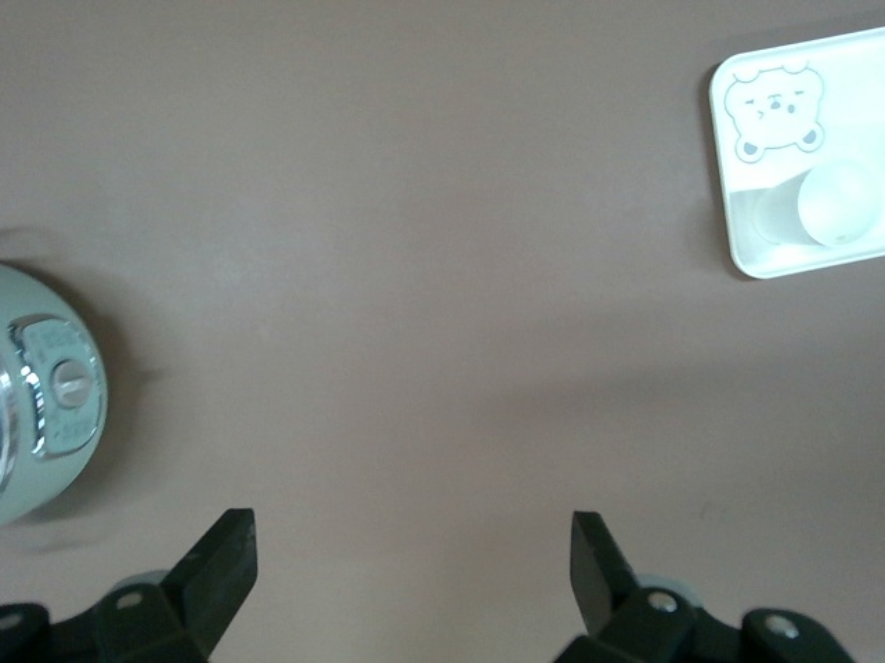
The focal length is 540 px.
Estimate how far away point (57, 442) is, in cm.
43.9
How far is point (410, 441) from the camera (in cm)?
55.2
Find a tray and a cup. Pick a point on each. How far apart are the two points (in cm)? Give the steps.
Tray: at (732, 207), depth ~ 53.8 cm
Cup: at (835, 207), depth ~ 46.4 cm
Gap across the image ~ 5.4 cm
Depth gap = 53.8 - 46.4 = 7.4 cm
Straight-line distance = sqrt(gap across the image**2 + depth gap**2) = sqrt(5.4**2 + 7.4**2) = 9.2 cm
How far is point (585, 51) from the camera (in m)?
0.522
